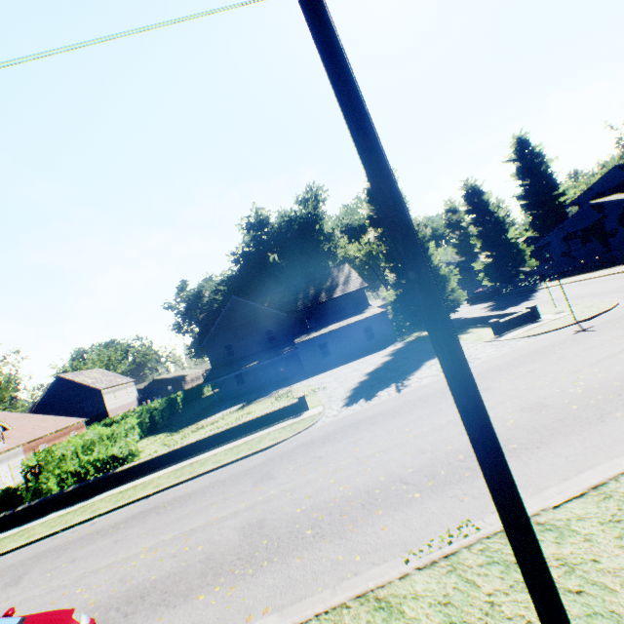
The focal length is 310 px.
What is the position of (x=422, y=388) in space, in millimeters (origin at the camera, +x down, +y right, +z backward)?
(3340, 4830, -13617)

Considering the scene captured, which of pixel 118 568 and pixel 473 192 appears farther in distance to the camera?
pixel 473 192

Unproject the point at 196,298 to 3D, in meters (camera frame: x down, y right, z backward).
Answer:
(-3.33, -29.25, -79.00)

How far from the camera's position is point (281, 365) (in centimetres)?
3681

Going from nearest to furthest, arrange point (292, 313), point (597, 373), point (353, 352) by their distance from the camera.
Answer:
point (597, 373) → point (353, 352) → point (292, 313)

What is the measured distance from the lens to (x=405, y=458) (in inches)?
326

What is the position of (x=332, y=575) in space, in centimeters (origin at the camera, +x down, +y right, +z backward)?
(450, 36, -533)

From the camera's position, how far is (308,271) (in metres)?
48.9

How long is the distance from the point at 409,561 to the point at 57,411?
60939 millimetres

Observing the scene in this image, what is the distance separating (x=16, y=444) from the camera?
3256cm

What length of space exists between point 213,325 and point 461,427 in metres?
31.6

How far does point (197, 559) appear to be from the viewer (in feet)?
23.7

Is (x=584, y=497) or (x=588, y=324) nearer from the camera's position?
(x=584, y=497)

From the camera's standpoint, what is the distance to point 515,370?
38.6 feet

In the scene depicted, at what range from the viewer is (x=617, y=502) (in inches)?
181

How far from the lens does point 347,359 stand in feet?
106

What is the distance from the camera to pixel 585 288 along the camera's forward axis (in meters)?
23.4

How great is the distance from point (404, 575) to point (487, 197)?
45016 mm

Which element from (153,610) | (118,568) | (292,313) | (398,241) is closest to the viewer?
(398,241)

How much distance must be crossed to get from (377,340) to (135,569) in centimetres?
2772

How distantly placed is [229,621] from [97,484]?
14.8 meters

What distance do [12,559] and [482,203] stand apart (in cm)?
4924

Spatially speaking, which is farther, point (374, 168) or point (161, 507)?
point (161, 507)
